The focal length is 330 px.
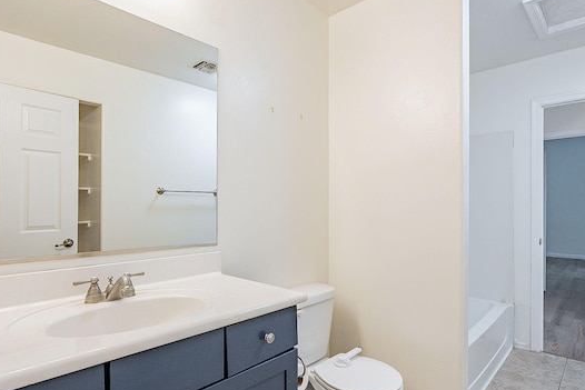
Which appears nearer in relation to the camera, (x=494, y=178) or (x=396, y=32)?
(x=396, y=32)

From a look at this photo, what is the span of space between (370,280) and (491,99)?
219 cm

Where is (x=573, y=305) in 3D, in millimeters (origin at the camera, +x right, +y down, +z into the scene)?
(3230, 1265, 3625)

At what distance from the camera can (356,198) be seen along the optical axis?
2013 millimetres

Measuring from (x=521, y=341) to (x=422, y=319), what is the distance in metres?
1.66

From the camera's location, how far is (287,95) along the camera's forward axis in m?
1.92

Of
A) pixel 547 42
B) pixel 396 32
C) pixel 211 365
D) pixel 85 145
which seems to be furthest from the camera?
pixel 547 42

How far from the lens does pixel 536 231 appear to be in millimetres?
2631

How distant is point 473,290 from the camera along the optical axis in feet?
9.52

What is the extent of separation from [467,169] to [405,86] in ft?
1.83

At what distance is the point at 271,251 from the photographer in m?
1.80

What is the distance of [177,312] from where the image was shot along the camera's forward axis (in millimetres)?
1189

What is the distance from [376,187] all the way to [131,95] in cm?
129

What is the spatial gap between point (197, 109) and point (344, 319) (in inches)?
57.9

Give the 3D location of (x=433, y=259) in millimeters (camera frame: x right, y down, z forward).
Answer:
(723, 331, 1664)

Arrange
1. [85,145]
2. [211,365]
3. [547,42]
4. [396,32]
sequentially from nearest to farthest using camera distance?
[211,365], [85,145], [396,32], [547,42]

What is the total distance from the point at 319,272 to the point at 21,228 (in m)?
1.46

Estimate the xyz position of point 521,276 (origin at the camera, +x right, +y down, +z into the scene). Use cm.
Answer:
(192, 68, 268)

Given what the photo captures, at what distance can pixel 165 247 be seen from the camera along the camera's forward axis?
1.44 metres

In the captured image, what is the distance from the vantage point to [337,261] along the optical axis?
6.89 feet

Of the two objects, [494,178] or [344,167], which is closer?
[344,167]

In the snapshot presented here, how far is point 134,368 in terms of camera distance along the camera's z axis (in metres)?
0.78

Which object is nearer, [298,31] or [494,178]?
[298,31]
